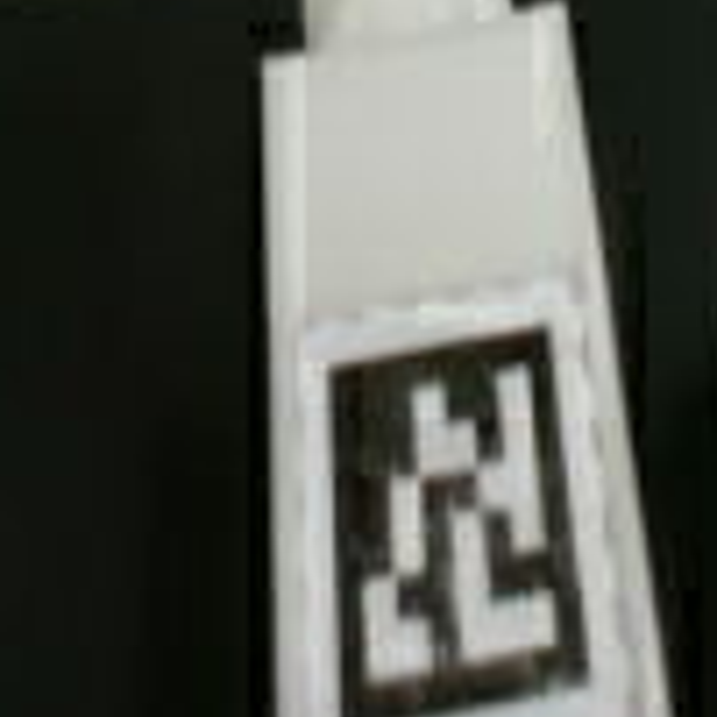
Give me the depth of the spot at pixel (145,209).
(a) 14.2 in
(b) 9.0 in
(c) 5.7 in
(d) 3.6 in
c

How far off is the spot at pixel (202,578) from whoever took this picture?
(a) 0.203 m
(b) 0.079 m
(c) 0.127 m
c

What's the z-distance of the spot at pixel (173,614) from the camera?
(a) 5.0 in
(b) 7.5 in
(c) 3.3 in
a

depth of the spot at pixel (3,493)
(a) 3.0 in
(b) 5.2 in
b

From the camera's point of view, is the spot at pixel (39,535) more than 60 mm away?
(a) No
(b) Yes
b

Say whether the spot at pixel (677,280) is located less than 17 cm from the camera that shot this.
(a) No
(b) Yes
b

